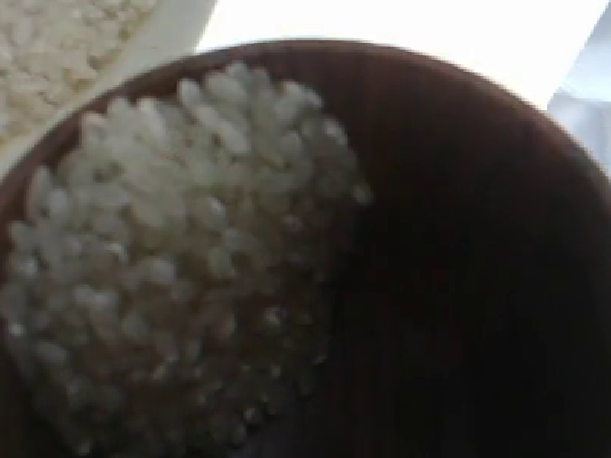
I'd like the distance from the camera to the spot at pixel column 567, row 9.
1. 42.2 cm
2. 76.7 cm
1
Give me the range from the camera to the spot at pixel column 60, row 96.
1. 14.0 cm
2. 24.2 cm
1
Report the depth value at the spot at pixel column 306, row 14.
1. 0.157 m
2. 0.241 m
2
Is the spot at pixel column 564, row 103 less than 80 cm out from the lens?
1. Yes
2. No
1
